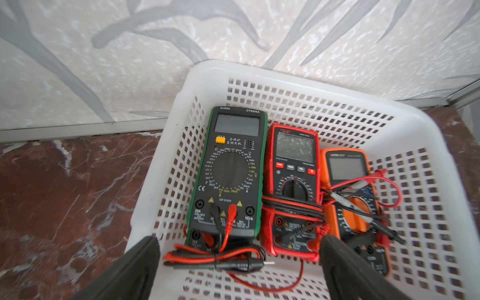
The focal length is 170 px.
**Would sliding the green-edged black multimeter at <231, 171> leftward in the image start closing the horizontal gap to the orange-cased multimeter at <355, 197>?**
no

**If the orange-cased multimeter at <355, 197> got shoved away from the green-edged black multimeter at <231, 171>, would it move to the right from the camera's view?**
yes

